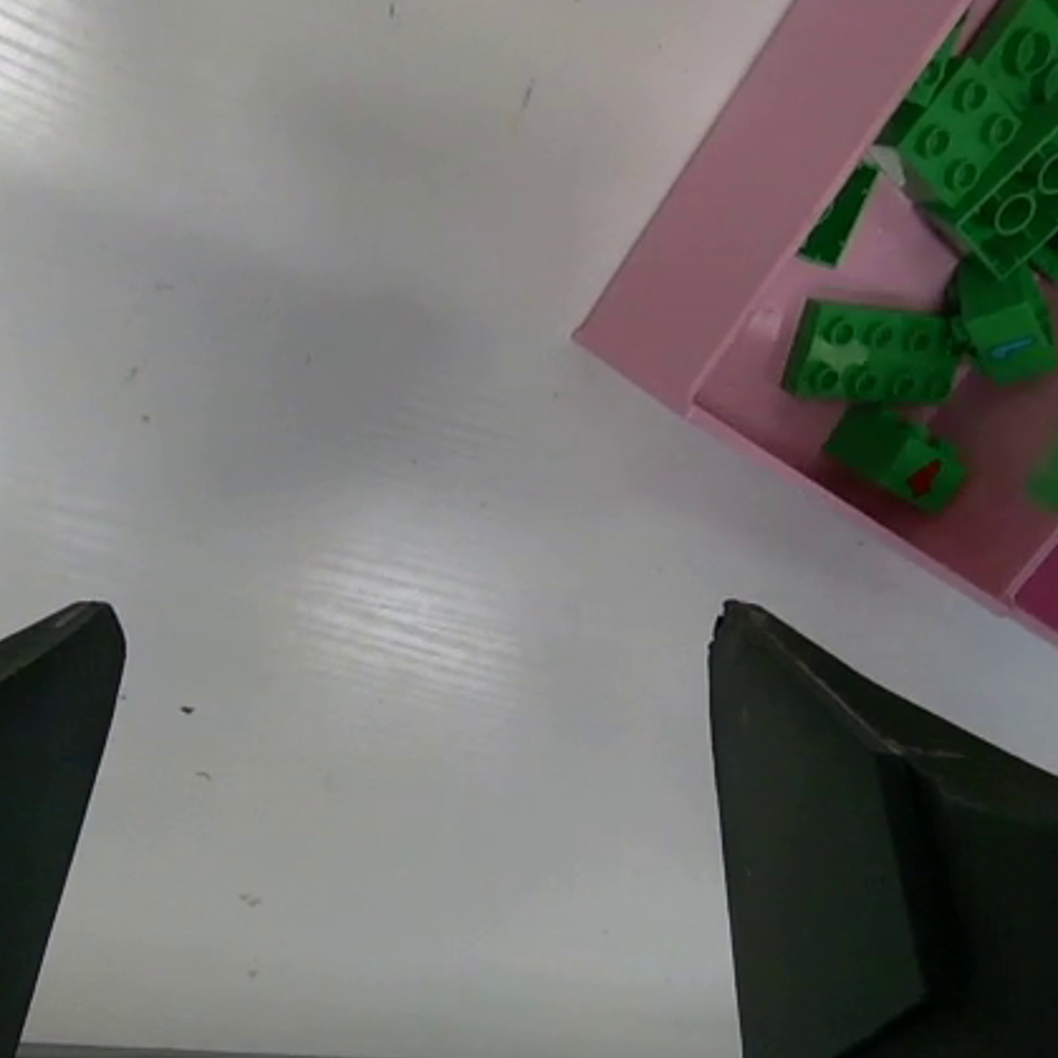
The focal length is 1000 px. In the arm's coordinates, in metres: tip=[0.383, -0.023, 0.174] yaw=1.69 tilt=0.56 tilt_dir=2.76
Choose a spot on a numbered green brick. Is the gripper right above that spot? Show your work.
Numbered green brick: pixel (1039, 46)
Spot straight below the gripper: (244, 371)
Offset right in the image ≈ 0.242 m
Offset up in the image ≈ 0.091 m
Image right, in the arm's axes = (cos(yaw), sin(yaw)) = (cos(1.69), sin(1.69)) = (-0.119, 0.993)
Image up, in the arm's axes = (-sin(yaw), cos(yaw)) = (-0.993, -0.119)
Move = offset right × image right + offset up × image up = 0.242 × (-0.119, 0.993) + 0.091 × (-0.993, -0.119) = (-0.119, 0.229) m
Goal = tip + move = (0.383, -0.023) + (-0.119, 0.229) = (0.264, 0.206) m
Length of the move = √((-0.119)² + 0.229²) = 0.258 m
Lined up (within 0.02 m)? 0.258 ≥ 0.02, so no
